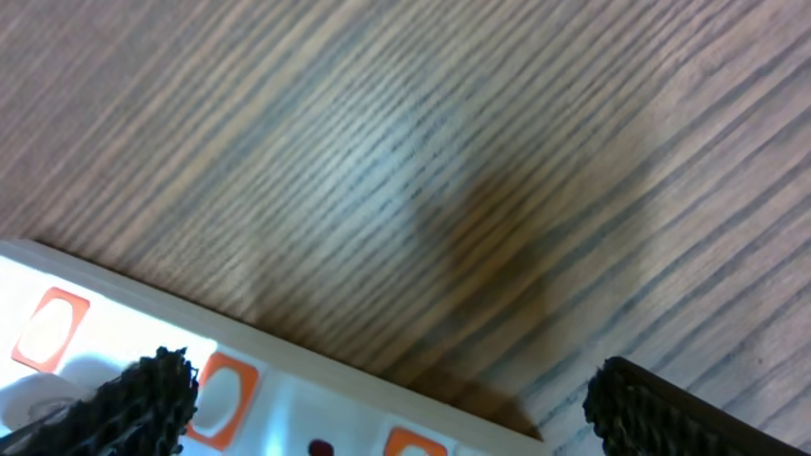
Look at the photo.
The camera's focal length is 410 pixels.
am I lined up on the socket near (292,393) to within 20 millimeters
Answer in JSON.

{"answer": false}

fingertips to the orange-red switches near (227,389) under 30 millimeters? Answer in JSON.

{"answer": false}

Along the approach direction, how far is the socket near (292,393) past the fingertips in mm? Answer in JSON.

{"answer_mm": 9}

